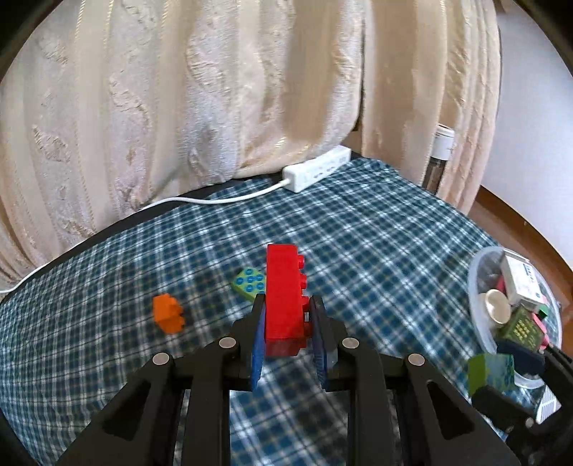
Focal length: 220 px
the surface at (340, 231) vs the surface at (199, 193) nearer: The surface at (340, 231).
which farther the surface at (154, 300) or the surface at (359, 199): The surface at (359, 199).
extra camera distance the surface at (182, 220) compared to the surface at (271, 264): 9in.
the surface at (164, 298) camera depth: 8in.
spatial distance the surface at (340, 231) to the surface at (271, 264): 8in.
